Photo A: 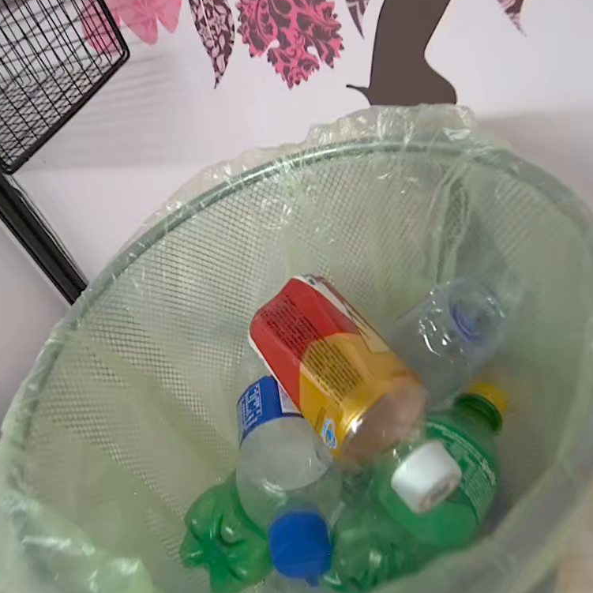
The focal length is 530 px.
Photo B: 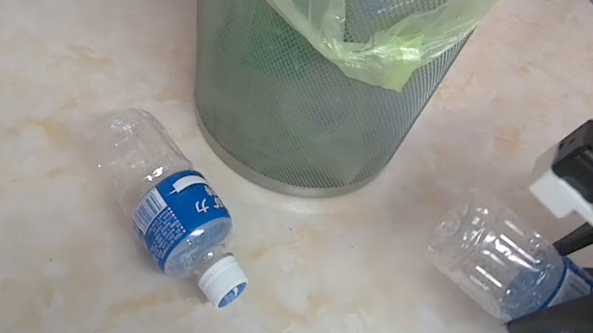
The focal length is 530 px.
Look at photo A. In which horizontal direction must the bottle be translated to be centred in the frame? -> left
